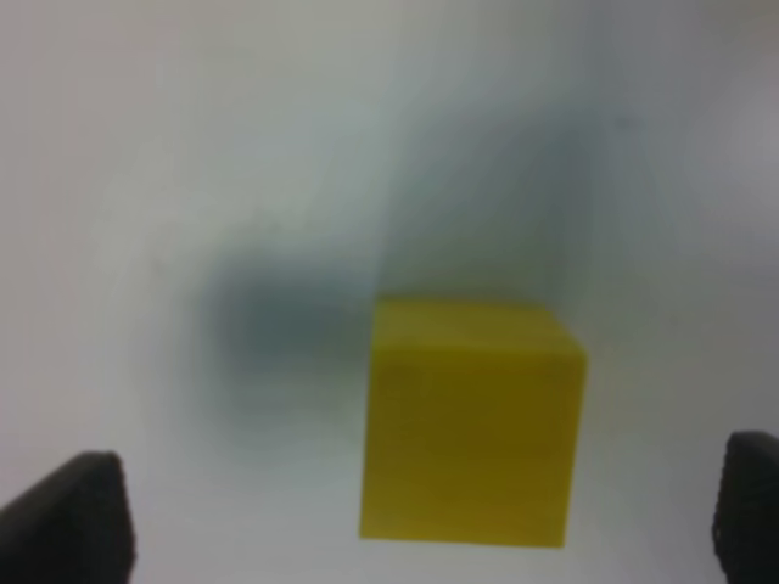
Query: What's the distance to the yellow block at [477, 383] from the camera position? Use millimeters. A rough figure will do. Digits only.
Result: 126
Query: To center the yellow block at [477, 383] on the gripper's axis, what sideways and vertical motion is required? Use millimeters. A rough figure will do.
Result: right by 11 / up by 12
